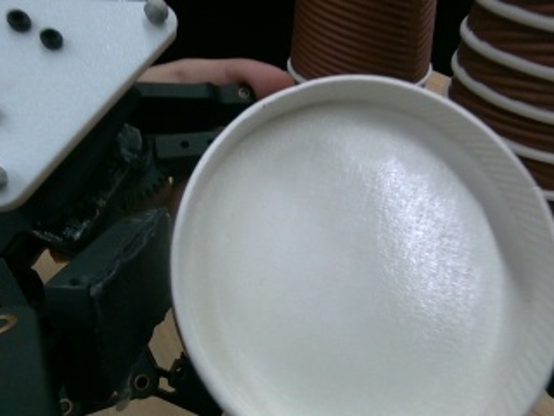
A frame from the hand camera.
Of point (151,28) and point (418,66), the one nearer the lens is point (151,28).
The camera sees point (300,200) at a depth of 6.6 centimeters.
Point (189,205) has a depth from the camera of 6.1 centimeters.
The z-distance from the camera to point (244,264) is 6.6 centimeters.
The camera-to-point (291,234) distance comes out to 6.8 centimeters.
